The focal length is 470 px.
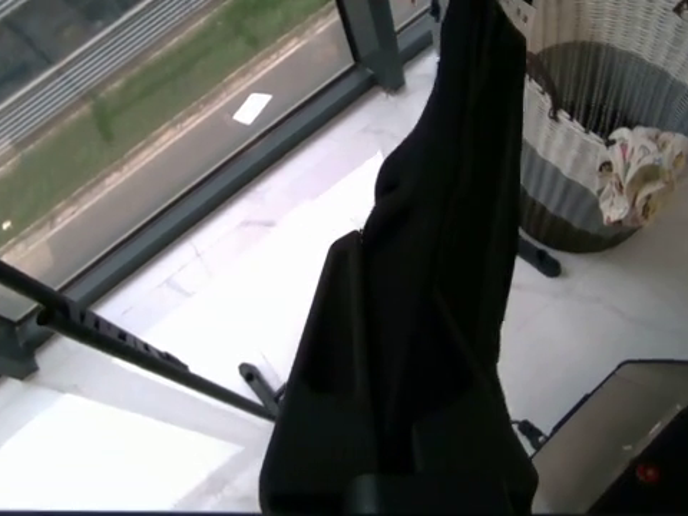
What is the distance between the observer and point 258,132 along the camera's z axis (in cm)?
150.3

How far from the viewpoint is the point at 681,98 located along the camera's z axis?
0.94 meters

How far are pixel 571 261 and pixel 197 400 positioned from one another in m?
0.98

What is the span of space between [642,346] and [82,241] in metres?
1.47

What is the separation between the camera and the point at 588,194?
0.89 m

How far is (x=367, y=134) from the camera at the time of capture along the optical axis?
1.48 metres

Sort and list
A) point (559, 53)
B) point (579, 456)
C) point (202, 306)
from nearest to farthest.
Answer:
point (579, 456)
point (559, 53)
point (202, 306)

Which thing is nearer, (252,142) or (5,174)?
(5,174)

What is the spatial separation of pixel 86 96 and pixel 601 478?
1296 millimetres

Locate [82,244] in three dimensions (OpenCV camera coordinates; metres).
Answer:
(-0.784, -0.040, 1.360)

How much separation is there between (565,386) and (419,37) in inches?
44.99

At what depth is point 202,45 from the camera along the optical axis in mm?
1208

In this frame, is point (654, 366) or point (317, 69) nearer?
point (654, 366)

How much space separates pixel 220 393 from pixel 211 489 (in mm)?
409

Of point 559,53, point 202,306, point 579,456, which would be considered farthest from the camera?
point 202,306

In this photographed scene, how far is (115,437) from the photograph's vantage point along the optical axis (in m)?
1.19

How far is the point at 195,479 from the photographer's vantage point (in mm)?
1088

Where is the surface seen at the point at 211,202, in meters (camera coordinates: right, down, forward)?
(-0.422, -0.172, 1.456)

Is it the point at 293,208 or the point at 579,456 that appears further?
the point at 293,208

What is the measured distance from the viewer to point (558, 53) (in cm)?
107.8

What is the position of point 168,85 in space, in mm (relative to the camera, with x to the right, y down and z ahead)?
(-466, -454, 1212)

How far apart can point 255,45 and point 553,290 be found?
1.02 m

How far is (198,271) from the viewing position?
1381 mm
